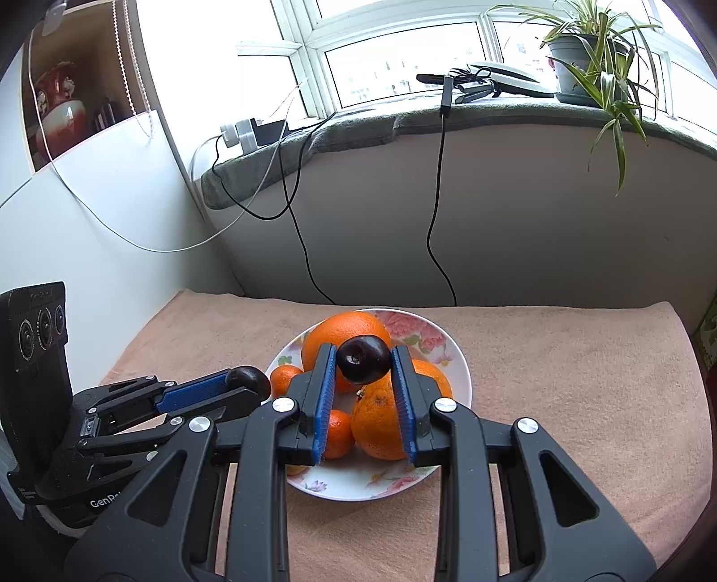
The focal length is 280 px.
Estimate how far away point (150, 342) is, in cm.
38.7
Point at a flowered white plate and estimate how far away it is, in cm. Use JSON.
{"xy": [354, 477], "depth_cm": 15.6}
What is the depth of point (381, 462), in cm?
16.5
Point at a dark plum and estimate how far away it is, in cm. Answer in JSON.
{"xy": [362, 356], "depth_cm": 11.1}
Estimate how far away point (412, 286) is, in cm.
45.5
